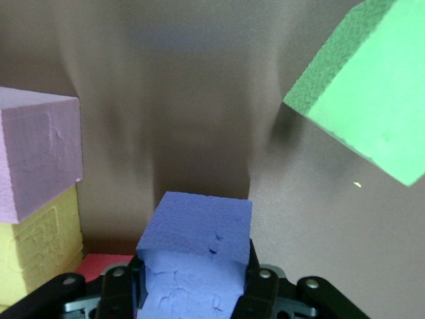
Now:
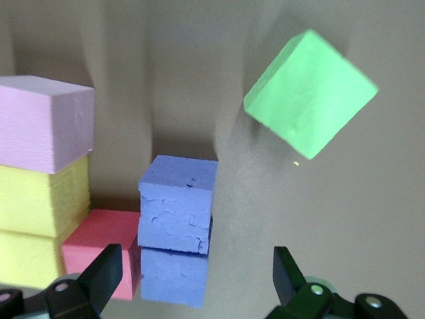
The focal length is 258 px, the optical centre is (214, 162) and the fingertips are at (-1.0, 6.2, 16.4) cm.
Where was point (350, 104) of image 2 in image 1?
out of view
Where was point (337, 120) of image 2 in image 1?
out of view
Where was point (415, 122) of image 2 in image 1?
out of view
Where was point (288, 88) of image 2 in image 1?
[378, 72]
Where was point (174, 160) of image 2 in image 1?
[190, 200]
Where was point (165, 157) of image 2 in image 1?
[177, 195]
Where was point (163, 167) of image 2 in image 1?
[173, 213]
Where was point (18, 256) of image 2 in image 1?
out of view
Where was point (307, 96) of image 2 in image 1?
[409, 85]
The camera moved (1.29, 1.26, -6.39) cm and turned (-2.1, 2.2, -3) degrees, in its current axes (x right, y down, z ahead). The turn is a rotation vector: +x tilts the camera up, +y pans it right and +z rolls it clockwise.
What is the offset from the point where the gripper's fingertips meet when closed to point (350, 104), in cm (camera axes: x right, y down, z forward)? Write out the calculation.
In image 1: out of view, so can't triangulate
Estimated depth ≈ 16.3 cm
Right of the camera = (x − centre x) × depth / focal length = (350 − 214) × 16.3 / 258 = 8.6 cm
Down from the camera = (y − centre y) × depth / focal length = (104 − 162) × 16.3 / 258 = -3.7 cm
From the fingertips = (right, down, depth) − fingertips = (8.6, -3.7, 16.3) − (-1.0, 6.2, 16.4) = (9.6, -9.9, -0.1) cm
Between the fingers? no
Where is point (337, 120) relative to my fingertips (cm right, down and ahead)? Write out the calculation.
In image 1: out of view, so can't triangulate
Estimated depth ≈ 16.7 cm
Right of the camera = (x − centre x) × depth / focal length = (337 − 214) × 16.7 / 258 = 8.0 cm
Down from the camera = (y − centre y) × depth / focal length = (120 − 162) × 16.7 / 258 = -2.7 cm
From the fingertips = (right, down, depth) − fingertips = (8.0, -2.7, 16.7) − (-1.0, 6.2, 16.4) = (9.0, -8.9, 0.3) cm
Between the fingers? no
